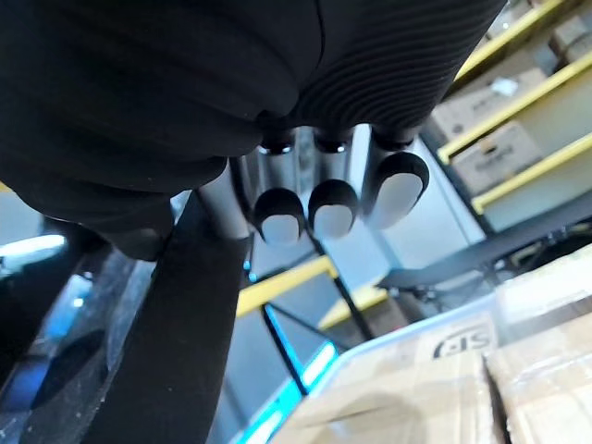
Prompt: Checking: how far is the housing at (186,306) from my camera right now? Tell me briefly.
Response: Close to 9.8 centimetres.

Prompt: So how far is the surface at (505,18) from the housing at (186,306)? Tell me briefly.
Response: Close to 174.5 centimetres.

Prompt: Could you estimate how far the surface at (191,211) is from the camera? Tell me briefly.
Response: Estimated at 11.8 centimetres.

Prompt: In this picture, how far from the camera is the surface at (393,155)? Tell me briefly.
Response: It's about 9.7 centimetres away.

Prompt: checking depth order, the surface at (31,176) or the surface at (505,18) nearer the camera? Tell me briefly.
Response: Pretty sure it's the surface at (31,176).

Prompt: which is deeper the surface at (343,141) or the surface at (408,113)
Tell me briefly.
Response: The surface at (343,141) lies farther out.

